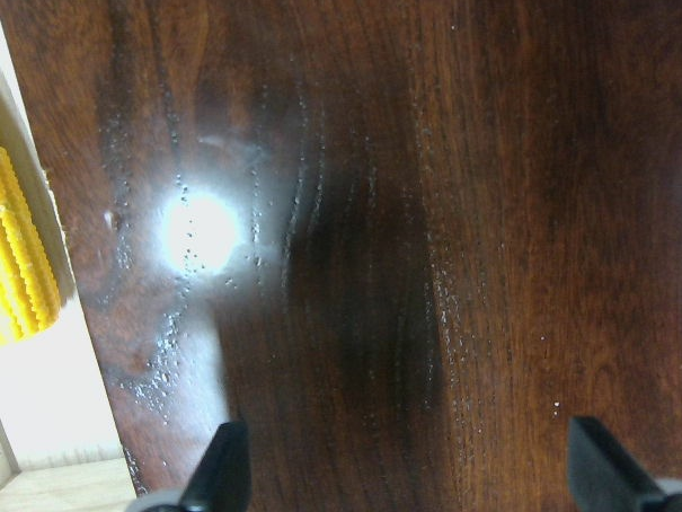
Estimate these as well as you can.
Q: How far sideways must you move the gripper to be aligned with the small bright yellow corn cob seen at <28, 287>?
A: left: 18 cm
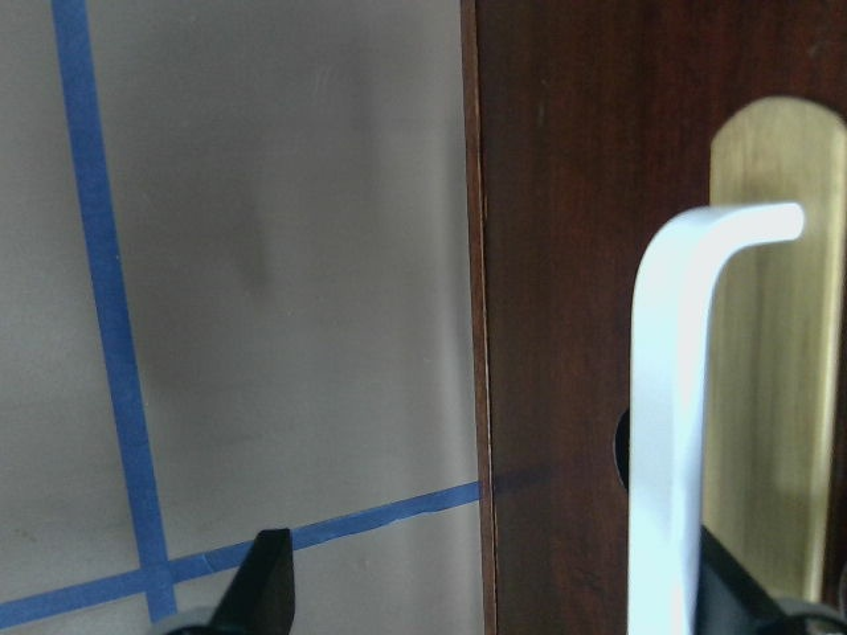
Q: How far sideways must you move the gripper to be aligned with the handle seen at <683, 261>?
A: right: 4 cm
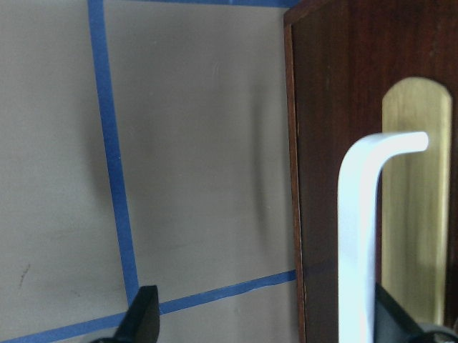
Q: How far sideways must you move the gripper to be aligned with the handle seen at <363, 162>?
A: right: 4 cm
